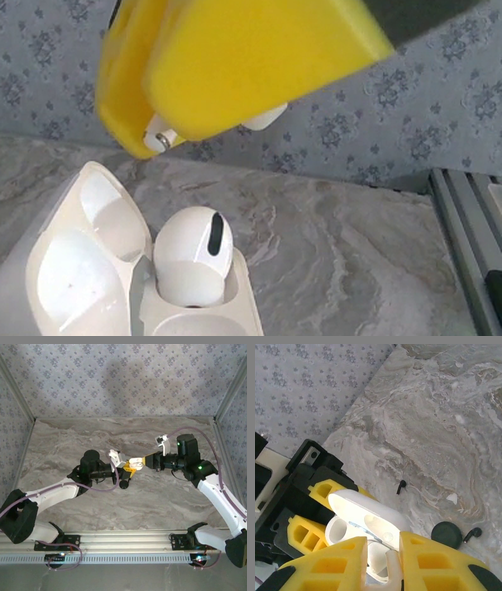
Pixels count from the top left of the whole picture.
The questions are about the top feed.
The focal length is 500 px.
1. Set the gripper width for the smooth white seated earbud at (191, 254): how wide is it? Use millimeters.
Maybe 13 millimeters.
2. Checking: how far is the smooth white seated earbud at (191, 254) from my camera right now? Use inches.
It's roughly 3.0 inches from the lens.
